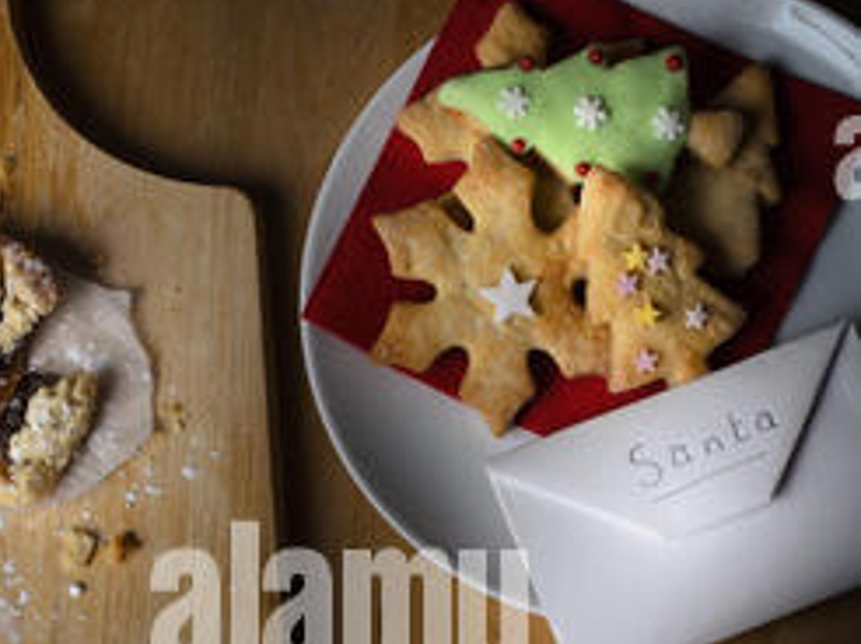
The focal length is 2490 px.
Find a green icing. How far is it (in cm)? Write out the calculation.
Position in the image: (586, 110)
Opposite edges: (442, 96), (687, 124)
Size in pixels = sqrt((687 - 442)^2 + (124 - 96)^2) = 247 px
True size ≈ 6.7 cm
Distance = focal length * true size / size in pixels = 2490 * 6.7 / 247 = 67.5 cm
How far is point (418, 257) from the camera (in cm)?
69.3
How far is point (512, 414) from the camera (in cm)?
69.5
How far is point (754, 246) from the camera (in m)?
0.687
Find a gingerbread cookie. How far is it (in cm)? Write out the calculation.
Position in the image: (488, 288)
Opposite edges: (477, 145), (519, 411)
Size in pixels = sqrt((519 - 477)^2 + (411 - 145)^2) = 269 px
True size ≈ 7.5 cm
Distance = focal length * true size / size in pixels = 2490 * 7.5 / 269 = 69.4 cm
